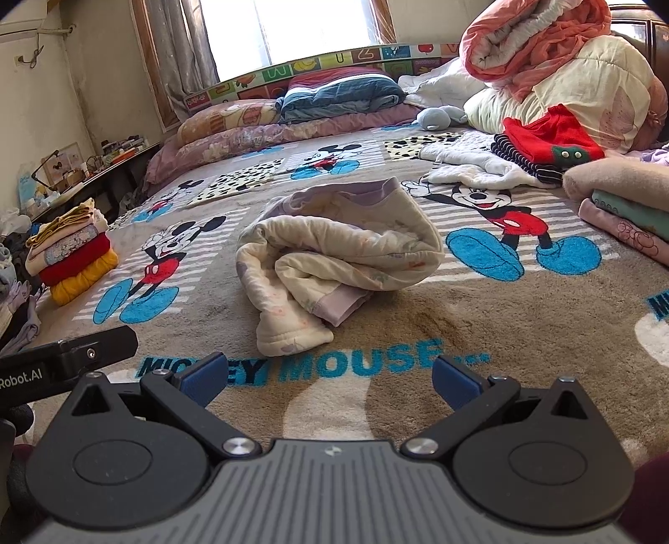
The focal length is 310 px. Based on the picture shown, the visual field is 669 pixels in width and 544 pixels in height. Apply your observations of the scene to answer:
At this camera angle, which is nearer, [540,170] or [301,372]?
[301,372]

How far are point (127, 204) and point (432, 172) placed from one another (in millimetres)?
1907

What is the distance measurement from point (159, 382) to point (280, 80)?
73.89 inches

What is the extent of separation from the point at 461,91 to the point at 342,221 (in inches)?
43.57

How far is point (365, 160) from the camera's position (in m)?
0.784

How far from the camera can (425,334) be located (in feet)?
0.903

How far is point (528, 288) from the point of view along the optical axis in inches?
11.18

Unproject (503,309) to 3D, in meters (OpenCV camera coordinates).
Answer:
(0.171, 0.027, 0.274)

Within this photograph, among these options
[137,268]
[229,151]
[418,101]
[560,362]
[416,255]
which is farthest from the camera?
[229,151]

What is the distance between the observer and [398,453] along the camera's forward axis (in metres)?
0.054

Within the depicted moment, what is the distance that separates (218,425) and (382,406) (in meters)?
0.192

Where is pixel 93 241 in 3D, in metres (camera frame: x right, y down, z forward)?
(-0.519, -0.090, 0.535)

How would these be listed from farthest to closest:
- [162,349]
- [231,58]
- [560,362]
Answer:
1. [231,58]
2. [162,349]
3. [560,362]

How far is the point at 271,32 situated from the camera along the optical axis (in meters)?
1.427

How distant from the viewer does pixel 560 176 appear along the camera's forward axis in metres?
0.444

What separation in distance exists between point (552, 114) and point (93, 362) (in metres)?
0.849

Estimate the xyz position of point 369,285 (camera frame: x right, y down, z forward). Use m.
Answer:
(0.038, 0.003, 0.307)

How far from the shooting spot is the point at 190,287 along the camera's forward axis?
0.430 meters

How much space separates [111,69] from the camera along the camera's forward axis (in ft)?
4.612

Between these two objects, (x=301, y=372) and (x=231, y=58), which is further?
(x=231, y=58)

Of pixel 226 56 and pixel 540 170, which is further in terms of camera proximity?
pixel 226 56

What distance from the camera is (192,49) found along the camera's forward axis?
1326 millimetres

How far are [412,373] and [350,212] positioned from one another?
190 mm
